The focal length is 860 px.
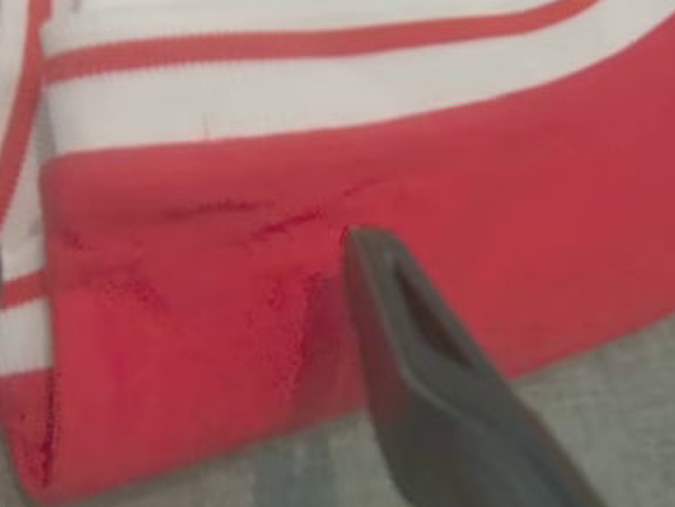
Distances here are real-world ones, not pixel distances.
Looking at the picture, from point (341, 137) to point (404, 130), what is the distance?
0.011m

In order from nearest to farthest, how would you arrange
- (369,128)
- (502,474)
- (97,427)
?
(502,474), (97,427), (369,128)

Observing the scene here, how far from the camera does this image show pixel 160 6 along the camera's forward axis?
0.390 ft

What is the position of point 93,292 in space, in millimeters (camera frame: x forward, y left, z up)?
(111, 32, -5)

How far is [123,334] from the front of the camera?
0.363 ft

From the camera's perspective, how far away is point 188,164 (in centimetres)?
11.3

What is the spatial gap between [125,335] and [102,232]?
0.046 ft

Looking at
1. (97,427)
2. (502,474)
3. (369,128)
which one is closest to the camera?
(502,474)

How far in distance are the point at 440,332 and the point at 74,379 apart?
4.5 cm

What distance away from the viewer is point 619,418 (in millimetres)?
145

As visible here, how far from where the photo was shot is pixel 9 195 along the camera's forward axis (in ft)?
0.376

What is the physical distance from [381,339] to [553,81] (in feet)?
0.243

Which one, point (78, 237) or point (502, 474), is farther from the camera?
point (78, 237)

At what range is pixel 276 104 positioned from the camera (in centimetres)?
12.3

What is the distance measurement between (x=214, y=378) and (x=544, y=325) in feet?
0.170

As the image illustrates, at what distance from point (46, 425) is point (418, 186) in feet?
0.208

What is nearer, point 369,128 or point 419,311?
point 419,311

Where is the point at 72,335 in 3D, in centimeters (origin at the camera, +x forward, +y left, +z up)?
(10.7, 3.4, -1.1)

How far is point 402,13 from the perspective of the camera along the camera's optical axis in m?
0.141

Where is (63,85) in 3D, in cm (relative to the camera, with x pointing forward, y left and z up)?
(11.1, 3.7, 2.3)

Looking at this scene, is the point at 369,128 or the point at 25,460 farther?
the point at 369,128

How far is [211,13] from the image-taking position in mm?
122

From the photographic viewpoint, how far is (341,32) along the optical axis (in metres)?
0.133
